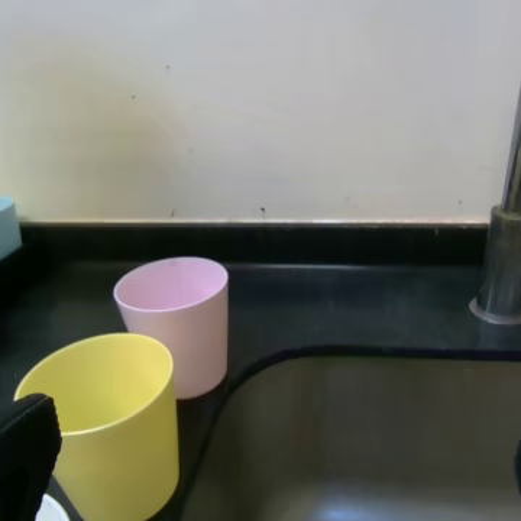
Prompt: Along the gripper's pointing direction, how far is the fingertip plane from the pink cup?
Response: 0.226 metres

Prompt: left or right of the jaws: the pink cup
Response: left

